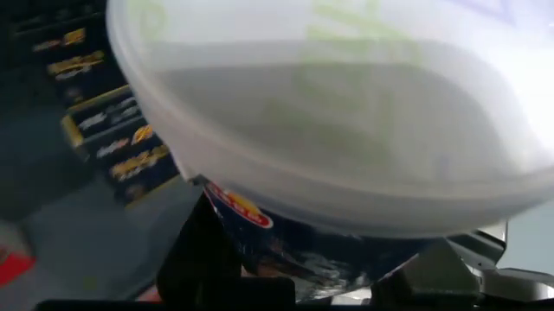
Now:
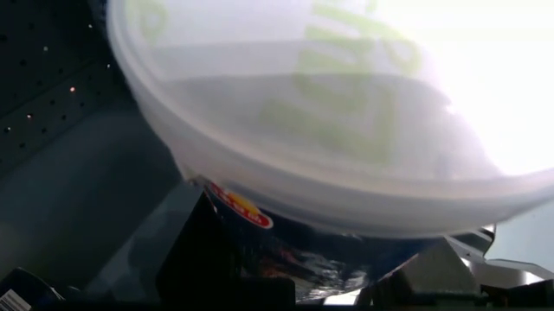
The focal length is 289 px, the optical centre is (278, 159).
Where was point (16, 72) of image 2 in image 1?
out of view
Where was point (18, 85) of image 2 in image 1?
out of view
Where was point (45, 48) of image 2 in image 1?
out of view
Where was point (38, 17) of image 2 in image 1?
out of view
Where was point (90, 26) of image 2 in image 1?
out of view
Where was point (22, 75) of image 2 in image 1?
out of view
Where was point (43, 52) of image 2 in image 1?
out of view
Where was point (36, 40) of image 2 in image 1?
out of view
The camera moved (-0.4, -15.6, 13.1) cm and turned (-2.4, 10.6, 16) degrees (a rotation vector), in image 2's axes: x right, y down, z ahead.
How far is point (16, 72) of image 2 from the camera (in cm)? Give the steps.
In image 1: out of view, so can't triangulate
Depth by eye ~ 27.4 cm
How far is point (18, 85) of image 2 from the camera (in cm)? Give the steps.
In image 1: out of view, so can't triangulate
Depth by eye ~ 27.9 cm
